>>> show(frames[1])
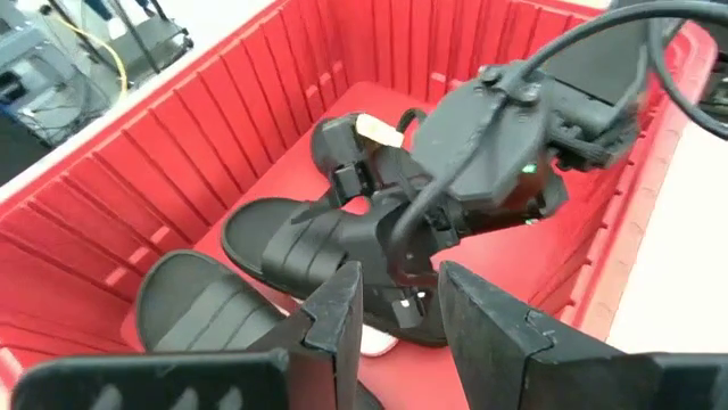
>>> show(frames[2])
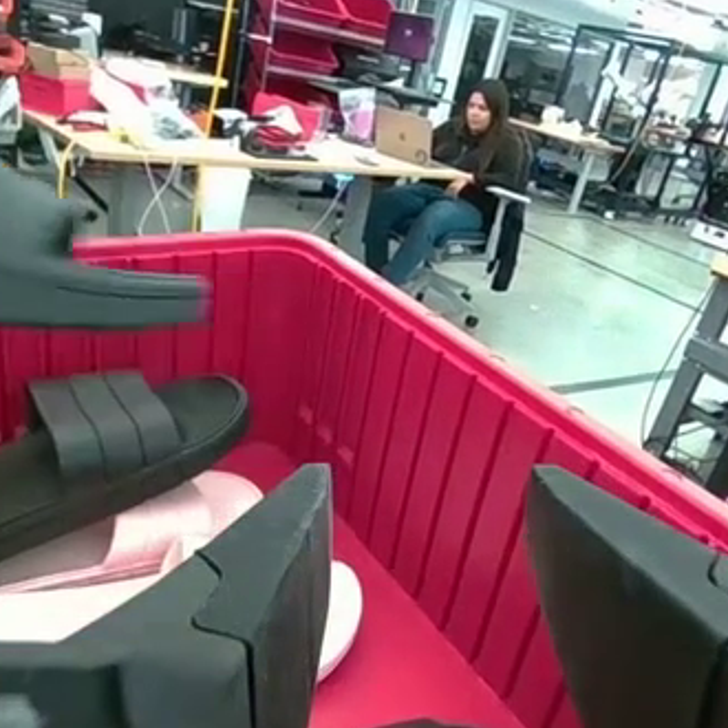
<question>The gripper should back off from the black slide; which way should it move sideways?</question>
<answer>right</answer>
